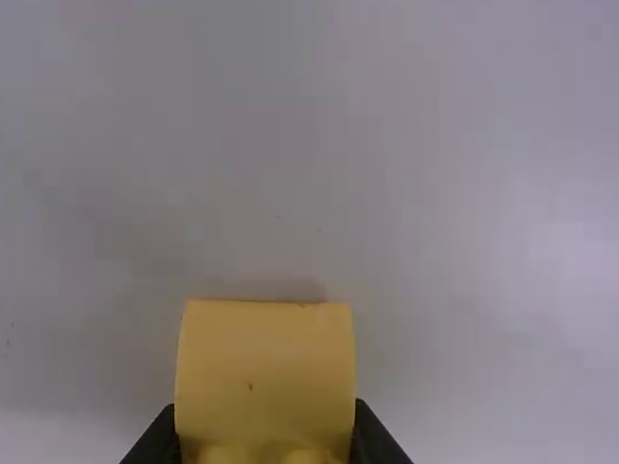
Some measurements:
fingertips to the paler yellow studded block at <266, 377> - 2 cm
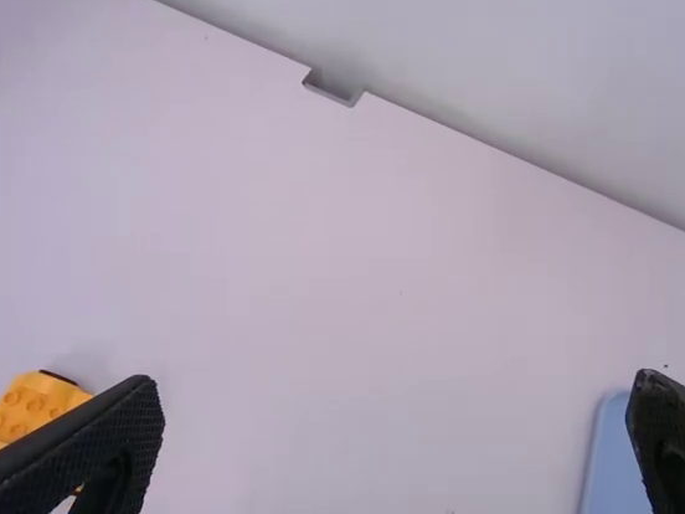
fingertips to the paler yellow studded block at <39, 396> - 33 cm
